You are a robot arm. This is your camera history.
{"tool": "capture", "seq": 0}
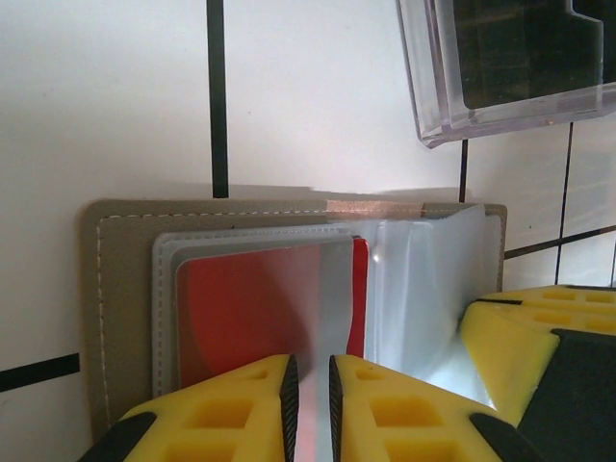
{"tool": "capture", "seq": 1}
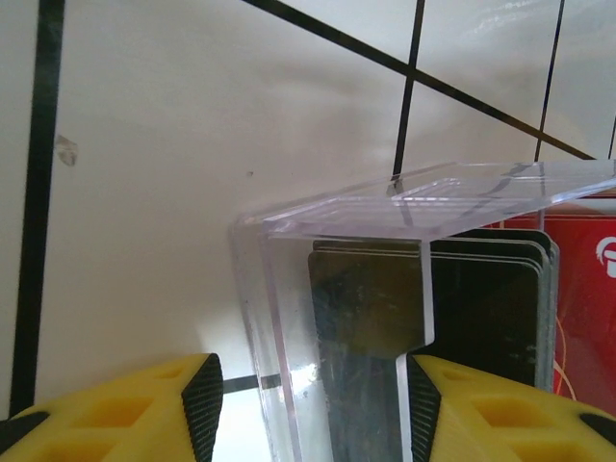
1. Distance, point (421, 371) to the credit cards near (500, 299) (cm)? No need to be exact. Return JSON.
{"answer_cm": 2}
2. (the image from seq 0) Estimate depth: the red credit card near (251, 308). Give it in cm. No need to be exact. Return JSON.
{"answer_cm": 9}
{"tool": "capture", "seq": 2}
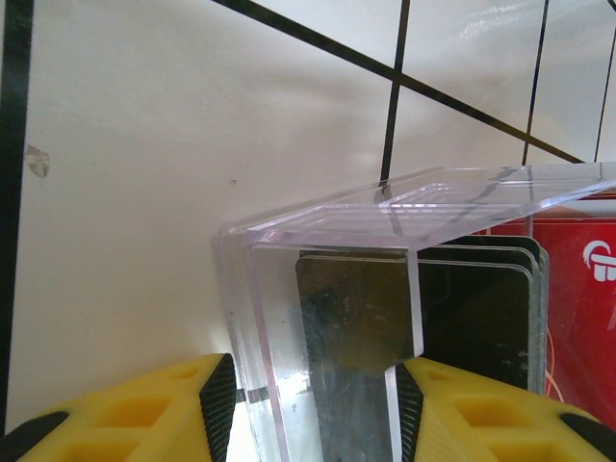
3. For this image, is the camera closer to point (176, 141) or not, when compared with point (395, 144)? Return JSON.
{"answer": true}
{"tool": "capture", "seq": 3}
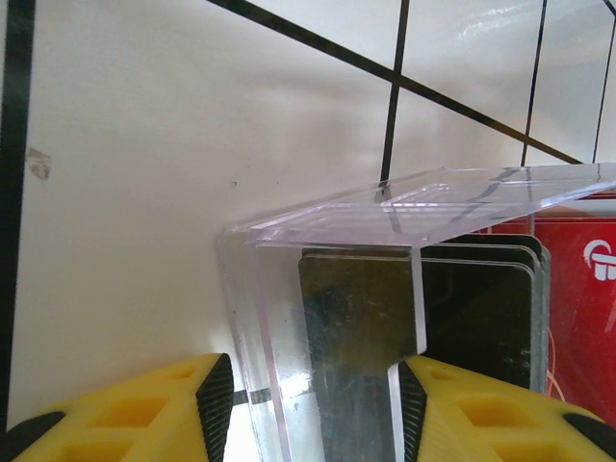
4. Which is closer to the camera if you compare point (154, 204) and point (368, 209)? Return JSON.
{"answer": "point (154, 204)"}
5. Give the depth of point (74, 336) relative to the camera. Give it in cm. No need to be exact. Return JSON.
{"answer_cm": 8}
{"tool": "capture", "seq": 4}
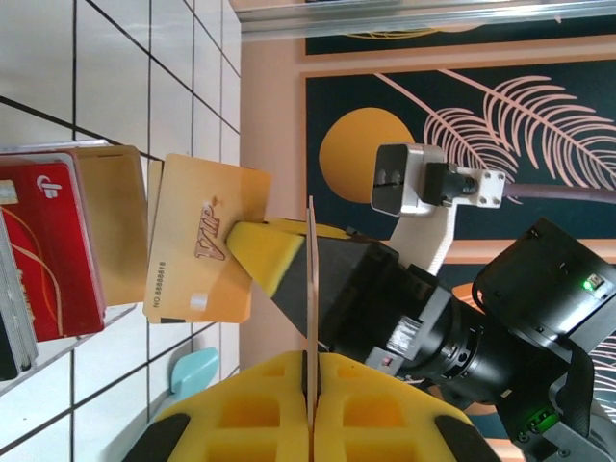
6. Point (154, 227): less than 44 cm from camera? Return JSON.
{"answer": true}
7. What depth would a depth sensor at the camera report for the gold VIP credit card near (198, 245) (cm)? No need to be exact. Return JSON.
{"answer_cm": 20}
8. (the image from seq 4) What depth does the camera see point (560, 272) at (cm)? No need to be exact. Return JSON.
{"answer_cm": 21}
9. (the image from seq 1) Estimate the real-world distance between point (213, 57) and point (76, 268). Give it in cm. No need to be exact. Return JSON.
{"answer_cm": 6}
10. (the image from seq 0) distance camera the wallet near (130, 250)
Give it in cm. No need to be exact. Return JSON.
{"answer_cm": 8}
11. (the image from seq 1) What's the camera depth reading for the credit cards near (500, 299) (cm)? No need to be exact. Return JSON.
{"answer_cm": 8}
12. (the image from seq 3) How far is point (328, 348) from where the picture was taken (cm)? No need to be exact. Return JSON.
{"answer_cm": 10}
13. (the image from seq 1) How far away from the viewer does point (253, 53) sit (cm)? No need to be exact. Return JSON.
{"answer_cm": 9}
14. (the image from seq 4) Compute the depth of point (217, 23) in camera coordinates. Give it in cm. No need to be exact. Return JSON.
{"answer_cm": 55}
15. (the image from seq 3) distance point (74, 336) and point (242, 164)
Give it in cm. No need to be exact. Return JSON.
{"answer_cm": 5}
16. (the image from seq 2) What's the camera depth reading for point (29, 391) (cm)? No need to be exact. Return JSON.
{"answer_cm": 7}
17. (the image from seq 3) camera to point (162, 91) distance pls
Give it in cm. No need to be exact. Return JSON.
{"answer_cm": 8}
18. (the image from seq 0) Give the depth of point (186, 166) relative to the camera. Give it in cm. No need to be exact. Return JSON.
{"answer_cm": 8}
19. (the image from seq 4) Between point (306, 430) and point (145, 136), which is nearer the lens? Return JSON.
{"answer": "point (306, 430)"}
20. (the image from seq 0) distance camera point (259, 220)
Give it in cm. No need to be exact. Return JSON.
{"answer_cm": 9}
